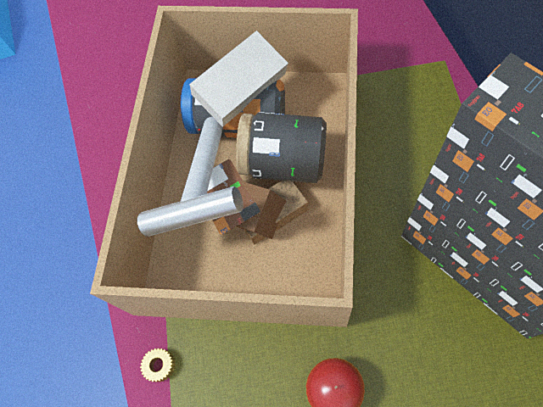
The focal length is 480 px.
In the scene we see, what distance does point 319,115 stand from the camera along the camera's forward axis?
26.83 inches

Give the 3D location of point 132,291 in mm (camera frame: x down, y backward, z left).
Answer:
(87, -483, 137)

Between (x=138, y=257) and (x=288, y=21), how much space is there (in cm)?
35.6

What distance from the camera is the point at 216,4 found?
790 mm

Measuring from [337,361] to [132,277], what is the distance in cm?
25.4

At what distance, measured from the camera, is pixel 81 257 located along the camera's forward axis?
1.583 metres

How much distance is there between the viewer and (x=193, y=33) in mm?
663

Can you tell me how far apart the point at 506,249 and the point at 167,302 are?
0.338 meters

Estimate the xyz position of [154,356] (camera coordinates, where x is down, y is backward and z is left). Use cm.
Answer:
(17.6, -55.8, 13.4)

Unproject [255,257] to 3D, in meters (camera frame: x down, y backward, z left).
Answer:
(0.068, -0.607, 0.020)

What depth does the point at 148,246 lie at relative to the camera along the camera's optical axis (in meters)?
0.611

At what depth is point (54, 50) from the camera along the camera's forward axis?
6.388 ft

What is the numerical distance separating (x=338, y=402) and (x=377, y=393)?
0.242 feet

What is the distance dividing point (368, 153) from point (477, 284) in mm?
227

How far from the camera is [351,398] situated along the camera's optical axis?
1.588ft

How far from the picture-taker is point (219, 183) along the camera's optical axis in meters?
0.582

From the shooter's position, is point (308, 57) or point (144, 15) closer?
point (308, 57)

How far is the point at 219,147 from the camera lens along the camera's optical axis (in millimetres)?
676

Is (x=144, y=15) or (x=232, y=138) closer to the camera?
(x=232, y=138)

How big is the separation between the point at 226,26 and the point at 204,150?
0.192m
